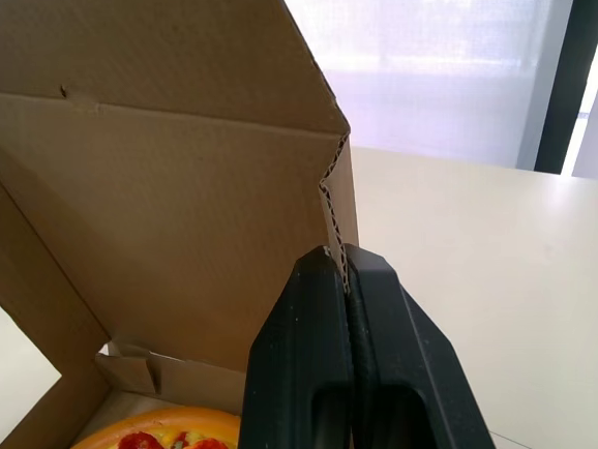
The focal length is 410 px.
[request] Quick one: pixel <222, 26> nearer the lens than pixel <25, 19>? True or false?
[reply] true
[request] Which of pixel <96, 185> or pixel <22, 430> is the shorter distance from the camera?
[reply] pixel <96, 185>
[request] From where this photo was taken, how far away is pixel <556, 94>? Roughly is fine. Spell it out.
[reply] six hundred forty-two millimetres
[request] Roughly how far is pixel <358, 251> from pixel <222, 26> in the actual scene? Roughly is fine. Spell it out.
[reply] fifty-nine millimetres
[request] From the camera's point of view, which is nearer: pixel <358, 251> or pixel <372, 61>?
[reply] pixel <358, 251>
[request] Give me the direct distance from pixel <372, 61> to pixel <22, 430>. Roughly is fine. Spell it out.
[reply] seven hundred fifty-nine millimetres
